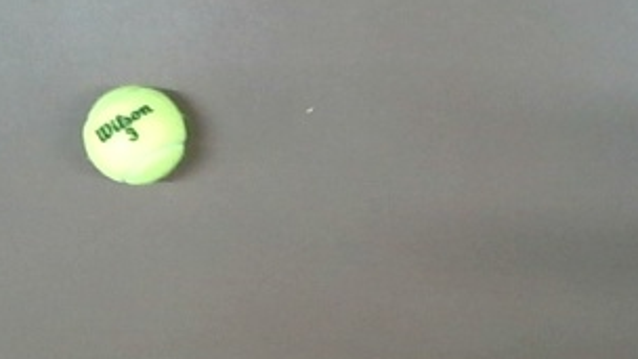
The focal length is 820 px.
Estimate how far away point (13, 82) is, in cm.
60.4
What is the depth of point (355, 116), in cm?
59.8
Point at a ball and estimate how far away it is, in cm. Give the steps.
Location: (133, 127)
Edge pixels: (84, 135), (185, 135)
Size in pixels = 185 - 84 = 101 px
Physical size ≈ 6.7 cm
Distance = focal length × physical size / size in pixels = 820 × 6.7 / 101 = 54.4 cm
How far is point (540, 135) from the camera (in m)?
0.59
